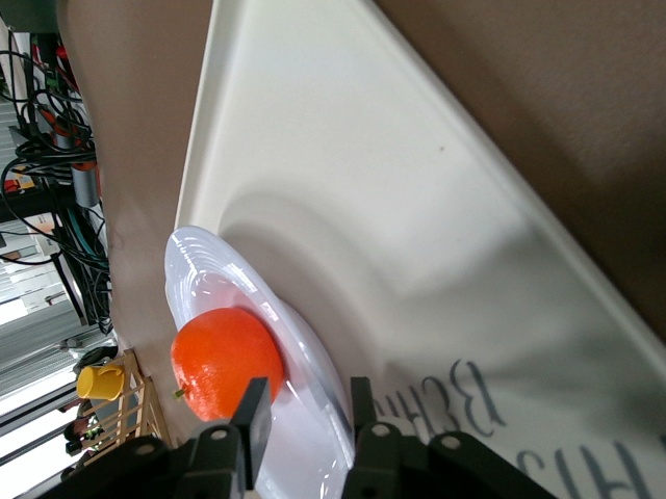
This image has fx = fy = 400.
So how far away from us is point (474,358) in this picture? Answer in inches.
5.8 inches or so.
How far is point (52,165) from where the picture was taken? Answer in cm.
Close to 55.2 centimetres.
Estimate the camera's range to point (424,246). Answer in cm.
Looks like 14.6 centimetres.
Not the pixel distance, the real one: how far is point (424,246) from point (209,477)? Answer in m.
Best guess: 0.097 metres.
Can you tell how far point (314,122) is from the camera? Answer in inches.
About 6.6 inches from the camera.
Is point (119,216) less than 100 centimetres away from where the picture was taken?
yes
